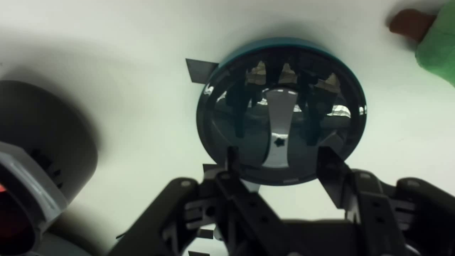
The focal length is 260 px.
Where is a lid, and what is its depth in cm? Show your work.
Position in the image: (249, 121)
Opposite edges: (212, 72), (351, 153)
Size in the image = sqrt((351 - 212)^2 + (153 - 72)^2) = 161 px
True size ≈ 11.1 cm
Depth = focal length * true size / size in the image = 260 * 11.1 / 161 = 17.9 cm
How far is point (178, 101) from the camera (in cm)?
21.1
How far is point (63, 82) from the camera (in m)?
0.210
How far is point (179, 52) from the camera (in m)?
0.186
